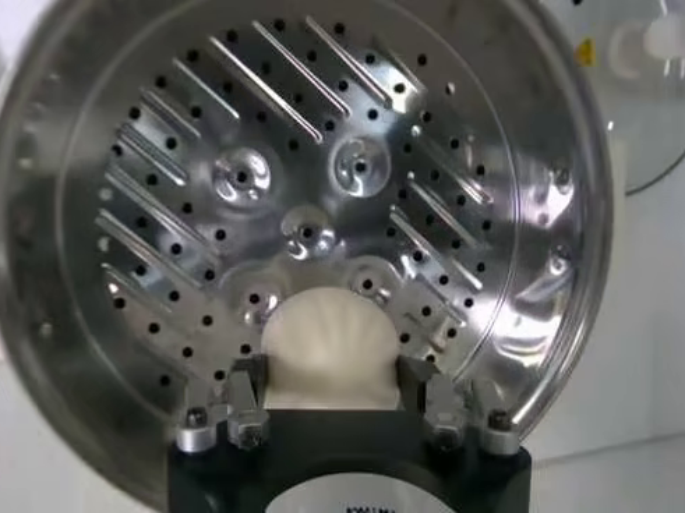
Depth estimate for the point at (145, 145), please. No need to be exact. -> 25 cm
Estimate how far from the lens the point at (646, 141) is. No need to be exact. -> 52 cm
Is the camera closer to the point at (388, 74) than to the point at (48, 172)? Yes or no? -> no
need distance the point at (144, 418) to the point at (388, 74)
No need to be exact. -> 25 cm
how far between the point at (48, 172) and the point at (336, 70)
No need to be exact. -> 17 cm
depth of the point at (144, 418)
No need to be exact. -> 26 cm
